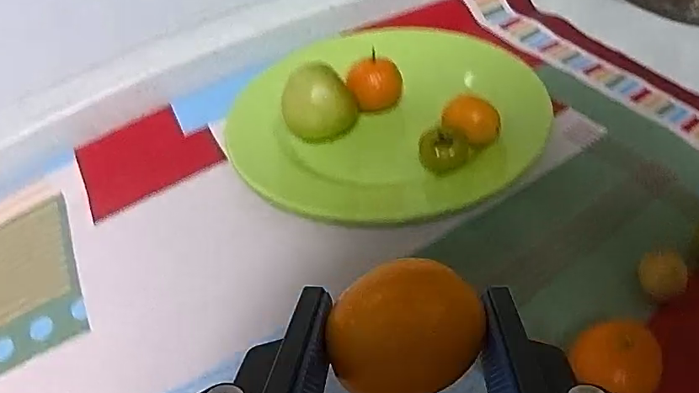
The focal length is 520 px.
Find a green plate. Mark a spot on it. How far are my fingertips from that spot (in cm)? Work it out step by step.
Where the fingertips would meet: pixel (403, 303), depth ≈ 13.1 cm
Green plate: pixel (495, 78), depth ≈ 37.6 cm
Ahead = object depth − fingertip depth = 37.6 − 13.1 = 24.5 cm
Right of the fingertips ≈ 6.8 cm
Down from the fingertips ≈ -10.2 cm
Distance = √(ahead² + right² + down²) = √(24.5² + 6.8² + (-10.2)²) = 27.4 cm
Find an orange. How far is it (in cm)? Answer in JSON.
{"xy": [404, 328], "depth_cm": 10.1}
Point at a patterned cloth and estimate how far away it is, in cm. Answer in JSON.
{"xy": [15, 272], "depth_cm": 26.7}
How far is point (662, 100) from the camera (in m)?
0.373
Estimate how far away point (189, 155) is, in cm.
34.7
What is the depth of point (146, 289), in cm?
26.0
